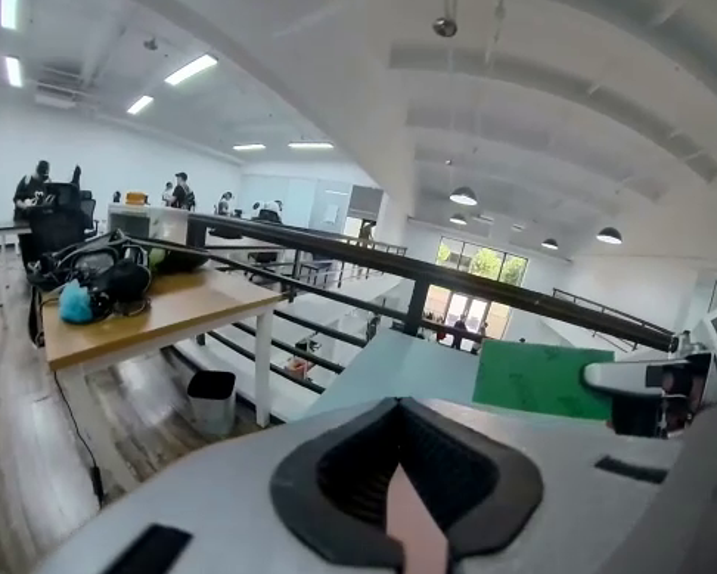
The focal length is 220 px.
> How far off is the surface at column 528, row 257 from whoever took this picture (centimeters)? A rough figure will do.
The depth is 594 centimeters.
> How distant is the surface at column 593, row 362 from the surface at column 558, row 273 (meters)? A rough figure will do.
Approximately 8.37 meters.
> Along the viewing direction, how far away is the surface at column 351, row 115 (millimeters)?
It's 2528 millimeters away.
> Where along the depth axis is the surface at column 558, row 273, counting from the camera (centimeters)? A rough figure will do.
The surface at column 558, row 273 sits about 561 centimeters away.
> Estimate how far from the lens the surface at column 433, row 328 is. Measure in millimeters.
The camera is 841 millimeters from the surface at column 433, row 328.
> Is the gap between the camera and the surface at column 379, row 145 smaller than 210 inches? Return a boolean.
true
